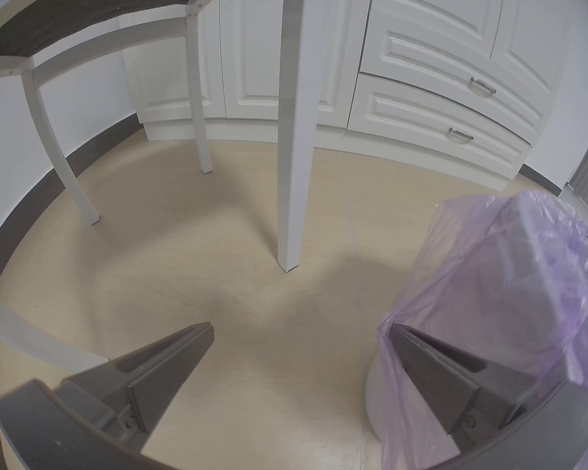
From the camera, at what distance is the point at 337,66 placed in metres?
0.418

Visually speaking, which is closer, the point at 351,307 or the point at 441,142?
the point at 351,307

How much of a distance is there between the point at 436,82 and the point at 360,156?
0.346 metres

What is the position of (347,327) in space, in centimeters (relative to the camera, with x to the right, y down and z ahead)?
(7.6, 13.2, 25.4)

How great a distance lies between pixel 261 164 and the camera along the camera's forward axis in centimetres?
53.3

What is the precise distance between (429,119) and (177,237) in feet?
2.503

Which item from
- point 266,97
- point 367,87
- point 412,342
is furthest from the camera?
point 266,97

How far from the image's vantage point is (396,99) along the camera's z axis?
1.496 ft

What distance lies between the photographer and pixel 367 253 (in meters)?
0.344

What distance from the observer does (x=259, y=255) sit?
1.073ft

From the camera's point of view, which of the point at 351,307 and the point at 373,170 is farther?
the point at 373,170

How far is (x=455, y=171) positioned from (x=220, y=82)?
89.3 cm

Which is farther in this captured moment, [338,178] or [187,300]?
[338,178]

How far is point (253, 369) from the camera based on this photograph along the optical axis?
0.210 meters

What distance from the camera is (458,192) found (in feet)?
1.739

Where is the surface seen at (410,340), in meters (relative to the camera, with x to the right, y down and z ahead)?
(0.051, 0.046, 0.070)

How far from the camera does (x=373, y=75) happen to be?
1.371ft

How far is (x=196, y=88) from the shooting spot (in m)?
0.326

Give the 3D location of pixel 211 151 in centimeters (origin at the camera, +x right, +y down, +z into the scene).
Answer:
(-27.4, -27.5, 58.0)

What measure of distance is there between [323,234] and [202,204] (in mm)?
271

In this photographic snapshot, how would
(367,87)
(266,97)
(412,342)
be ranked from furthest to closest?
(266,97), (367,87), (412,342)

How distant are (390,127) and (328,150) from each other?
22.2cm

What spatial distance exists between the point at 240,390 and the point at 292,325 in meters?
0.109
